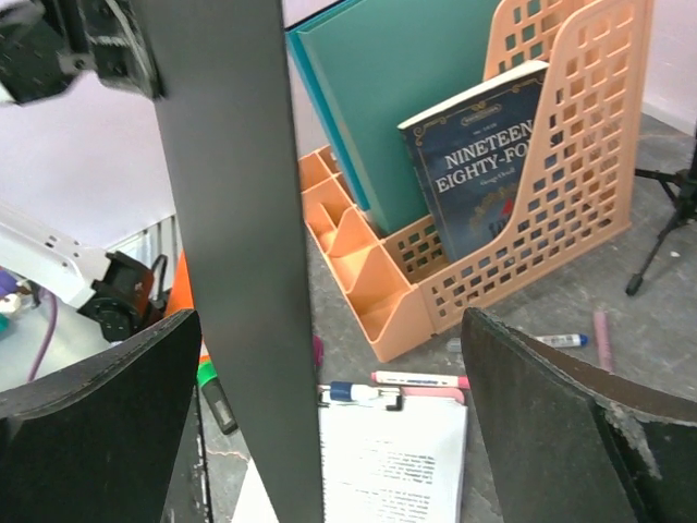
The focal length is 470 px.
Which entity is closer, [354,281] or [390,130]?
[390,130]

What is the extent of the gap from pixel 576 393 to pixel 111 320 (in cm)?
57.9

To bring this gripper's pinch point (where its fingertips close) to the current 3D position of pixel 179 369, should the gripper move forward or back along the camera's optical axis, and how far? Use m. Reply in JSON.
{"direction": "back", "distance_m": 0.023}

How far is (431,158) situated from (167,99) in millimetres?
295

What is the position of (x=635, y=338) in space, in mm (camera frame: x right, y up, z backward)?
(275, -74, -456)

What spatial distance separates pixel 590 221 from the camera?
513 mm

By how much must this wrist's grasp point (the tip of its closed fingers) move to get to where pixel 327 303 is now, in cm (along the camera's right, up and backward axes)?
(-2.2, -3.7, -46.5)

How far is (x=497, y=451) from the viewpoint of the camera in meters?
0.12

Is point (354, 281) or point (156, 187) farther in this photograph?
point (156, 187)

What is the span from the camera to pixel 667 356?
17.18 inches

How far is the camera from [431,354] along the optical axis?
0.52 meters

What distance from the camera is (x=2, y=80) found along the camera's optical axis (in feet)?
1.14

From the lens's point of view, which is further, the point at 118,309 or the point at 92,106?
the point at 92,106

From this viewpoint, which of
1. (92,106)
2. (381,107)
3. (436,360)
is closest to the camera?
(381,107)

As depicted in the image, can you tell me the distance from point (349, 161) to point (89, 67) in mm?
282

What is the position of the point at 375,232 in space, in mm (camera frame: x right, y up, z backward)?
(32, 35, -575)

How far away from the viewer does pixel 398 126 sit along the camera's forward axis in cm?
48.2

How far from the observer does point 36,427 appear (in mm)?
66

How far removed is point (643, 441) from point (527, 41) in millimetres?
463

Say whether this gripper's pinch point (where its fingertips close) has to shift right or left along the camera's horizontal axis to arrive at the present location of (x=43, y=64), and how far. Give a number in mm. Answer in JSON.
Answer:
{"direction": "left", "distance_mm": 218}

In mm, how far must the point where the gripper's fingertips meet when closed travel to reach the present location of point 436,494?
336

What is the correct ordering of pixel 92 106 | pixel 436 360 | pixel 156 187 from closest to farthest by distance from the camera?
1. pixel 436 360
2. pixel 92 106
3. pixel 156 187

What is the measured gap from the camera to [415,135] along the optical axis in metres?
0.45

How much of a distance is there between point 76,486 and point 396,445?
415 millimetres

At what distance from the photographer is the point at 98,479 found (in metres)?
0.08

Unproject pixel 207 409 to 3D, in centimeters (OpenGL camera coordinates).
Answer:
(-17.1, -17.9, -56.3)

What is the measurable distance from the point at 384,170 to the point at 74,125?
544 millimetres
